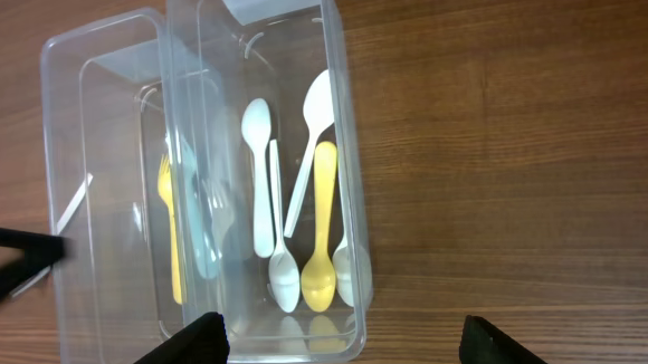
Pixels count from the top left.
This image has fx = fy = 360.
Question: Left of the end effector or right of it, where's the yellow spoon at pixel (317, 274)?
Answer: left

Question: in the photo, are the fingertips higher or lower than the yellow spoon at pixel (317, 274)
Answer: lower

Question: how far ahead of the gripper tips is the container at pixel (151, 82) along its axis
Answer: 33.9 cm

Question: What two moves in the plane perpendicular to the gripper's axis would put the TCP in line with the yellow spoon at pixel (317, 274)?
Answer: left: 2.5 cm and down: 13.3 cm

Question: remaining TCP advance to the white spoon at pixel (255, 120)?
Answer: 29.4 cm

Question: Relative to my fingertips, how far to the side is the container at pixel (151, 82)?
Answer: left: 21.3 cm

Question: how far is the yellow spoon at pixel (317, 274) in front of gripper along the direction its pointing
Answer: 20.7 cm

